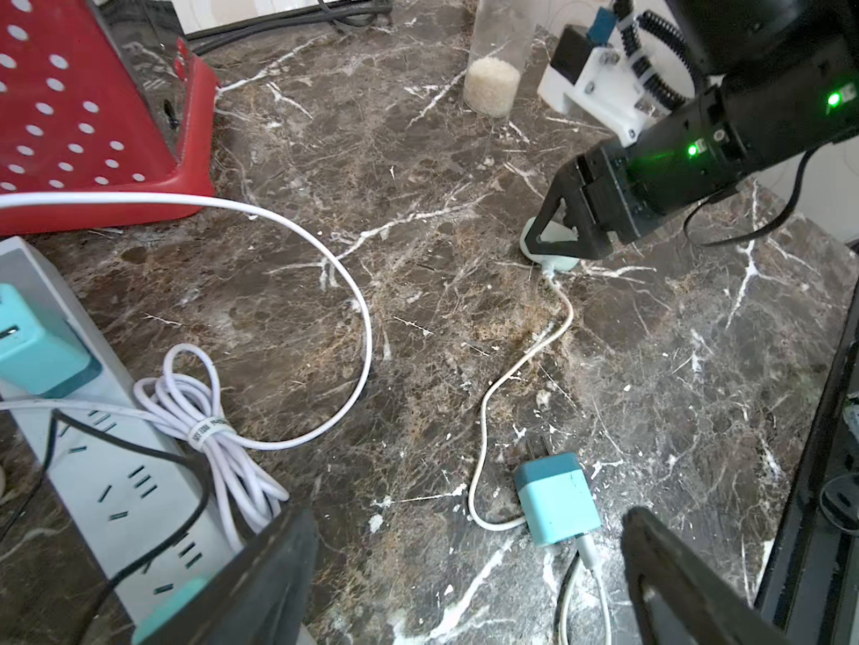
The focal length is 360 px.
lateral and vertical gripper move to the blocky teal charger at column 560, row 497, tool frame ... 2.3 inches right, then 4.2 inches down
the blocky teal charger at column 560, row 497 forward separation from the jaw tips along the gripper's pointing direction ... 3.6 inches
